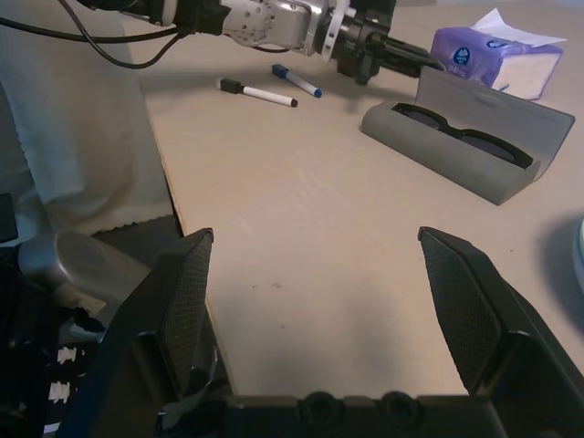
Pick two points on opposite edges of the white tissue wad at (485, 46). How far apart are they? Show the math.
Physical size ≈ 14.5 cm
Opposite edges: (445, 28), (550, 75)
Size in the image = √((550 − 445)² + (75 − 28)²) = 115 px
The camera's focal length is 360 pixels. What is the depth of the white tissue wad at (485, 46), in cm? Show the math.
Depth = focal length × physical size ÷ size in the image = 360 × 14.5 ÷ 115 = 45.4 cm
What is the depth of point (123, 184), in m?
1.34
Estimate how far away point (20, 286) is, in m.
0.30
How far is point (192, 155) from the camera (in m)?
0.35
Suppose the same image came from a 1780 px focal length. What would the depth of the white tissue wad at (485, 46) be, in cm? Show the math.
Depth = focal length × physical size ÷ size in the image = 1780 × 14.5 ÷ 115 = 224.4 cm
